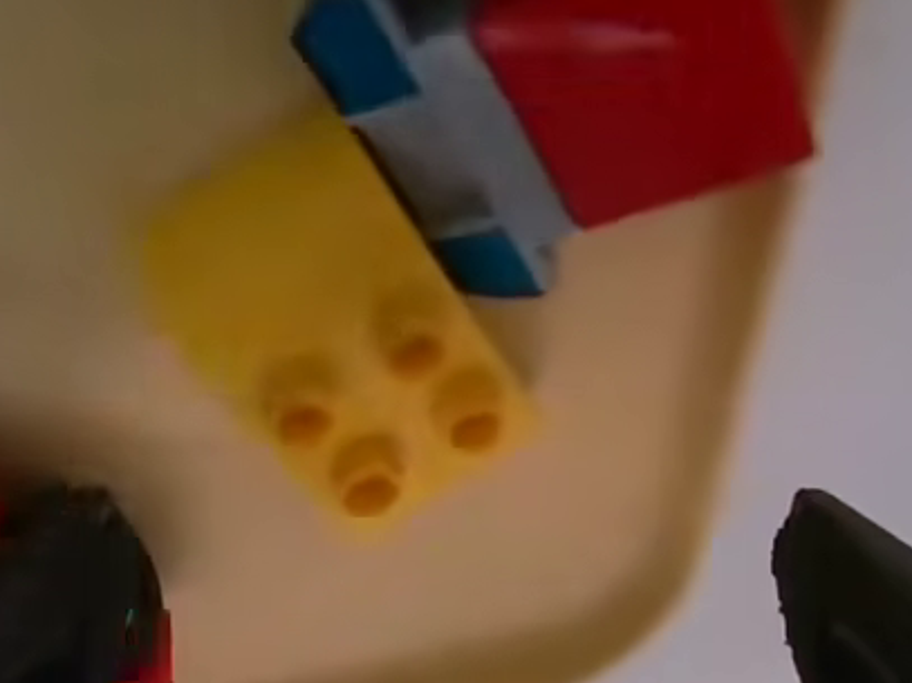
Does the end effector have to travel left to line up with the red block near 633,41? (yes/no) no
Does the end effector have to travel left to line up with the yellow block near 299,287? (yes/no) yes
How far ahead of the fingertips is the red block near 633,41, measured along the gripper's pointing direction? about 2.2 cm
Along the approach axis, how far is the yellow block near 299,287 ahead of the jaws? about 2.3 cm
